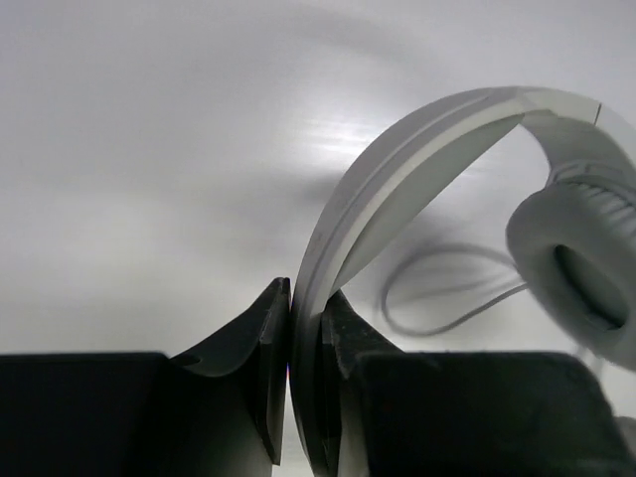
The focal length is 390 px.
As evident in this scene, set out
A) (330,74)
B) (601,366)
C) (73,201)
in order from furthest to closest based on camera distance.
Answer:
(601,366) > (330,74) > (73,201)

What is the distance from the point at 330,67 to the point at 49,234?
226 millimetres

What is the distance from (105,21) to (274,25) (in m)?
0.111

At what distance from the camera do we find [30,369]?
33 mm

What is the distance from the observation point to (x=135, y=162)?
0.262 m

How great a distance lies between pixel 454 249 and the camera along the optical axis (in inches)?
12.33

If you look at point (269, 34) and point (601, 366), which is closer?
point (269, 34)

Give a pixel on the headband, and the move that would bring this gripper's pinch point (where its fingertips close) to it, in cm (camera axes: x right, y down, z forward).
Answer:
(417, 149), offset (3.3, -4.3, -4.1)

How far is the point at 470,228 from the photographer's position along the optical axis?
31.4cm

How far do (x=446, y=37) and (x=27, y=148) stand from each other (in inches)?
12.10

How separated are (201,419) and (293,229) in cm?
23.9

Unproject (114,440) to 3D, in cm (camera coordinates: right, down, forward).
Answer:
(-1.6, 1.6, 3.1)

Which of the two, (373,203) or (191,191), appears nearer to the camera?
(373,203)

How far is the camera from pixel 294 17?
27.5cm

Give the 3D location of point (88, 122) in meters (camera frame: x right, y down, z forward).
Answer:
(-0.154, -0.080, 0.255)

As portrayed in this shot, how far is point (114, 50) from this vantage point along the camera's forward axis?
0.835 ft

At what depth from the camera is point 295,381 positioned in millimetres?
114

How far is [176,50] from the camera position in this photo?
26.2cm
